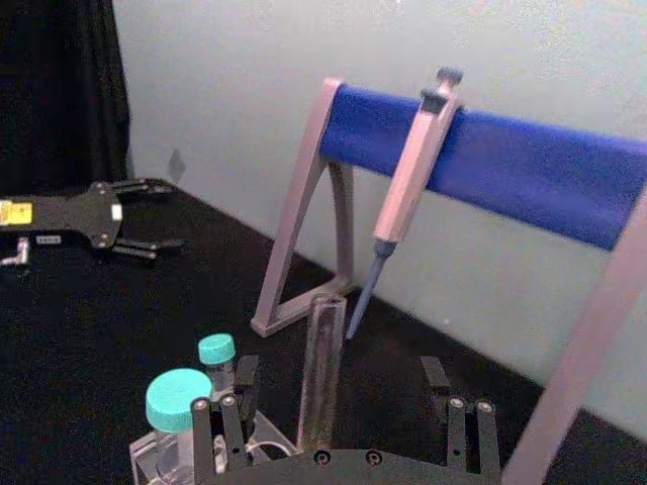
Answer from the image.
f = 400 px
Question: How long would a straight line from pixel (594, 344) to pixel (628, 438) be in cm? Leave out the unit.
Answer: 20.7

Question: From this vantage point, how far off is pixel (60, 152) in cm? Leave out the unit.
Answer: 88.4

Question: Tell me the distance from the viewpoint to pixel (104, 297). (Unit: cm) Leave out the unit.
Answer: 48.5

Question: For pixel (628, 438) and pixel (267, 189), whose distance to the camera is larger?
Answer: pixel (267, 189)

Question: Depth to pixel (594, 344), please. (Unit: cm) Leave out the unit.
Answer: 25.3

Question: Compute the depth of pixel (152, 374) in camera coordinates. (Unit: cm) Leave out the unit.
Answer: 38.4

